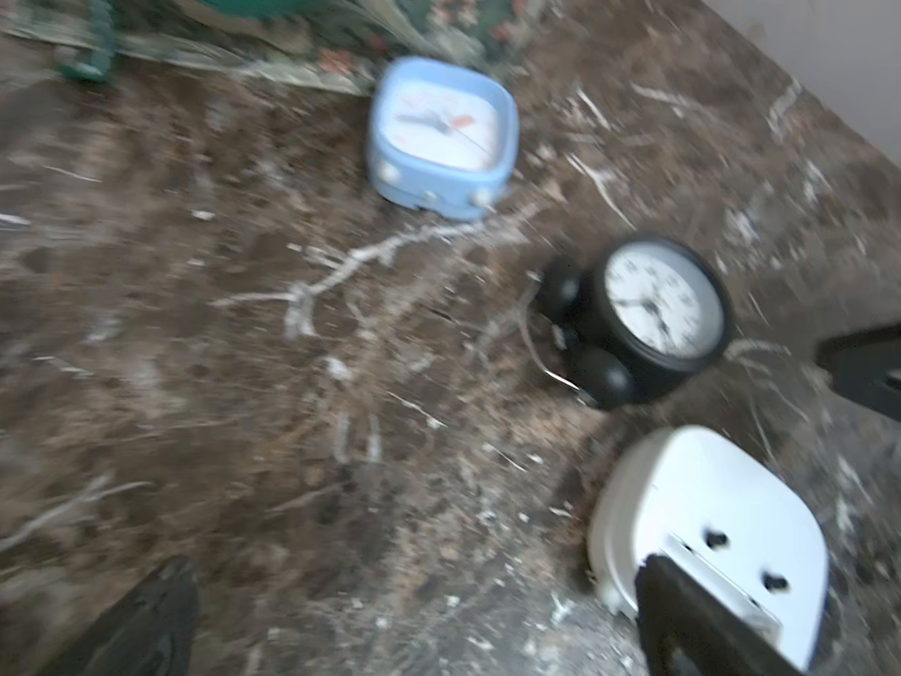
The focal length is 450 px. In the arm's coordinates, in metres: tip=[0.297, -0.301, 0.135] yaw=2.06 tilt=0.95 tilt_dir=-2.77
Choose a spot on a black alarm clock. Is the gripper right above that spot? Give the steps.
Black alarm clock: pixel (642, 314)
Spot straight below the gripper: (374, 575)
Gap right in the image: about 0.138 m
Gap up in the image: about 0.118 m
Image right, in the arm's axes = (cos(yaw), sin(yaw)) = (cos(2.06), sin(2.06)) = (-0.470, 0.883)
Image up, in the arm's axes = (-sin(yaw), cos(yaw)) = (-0.883, -0.470)
Move = gap right * image right + gap up * image up = 0.138 * (-0.470, 0.883) + 0.118 * (-0.883, -0.470) = (-0.169, 0.066) m
Target = tip + move = (0.297, -0.301) + (-0.169, 0.066) = (0.128, -0.235) m
Distance to move = sqrt((-0.169)^2 + 0.066^2) = 0.181 m
Lined up (within 0.02 m)? 0.181 >= 0.02, so no
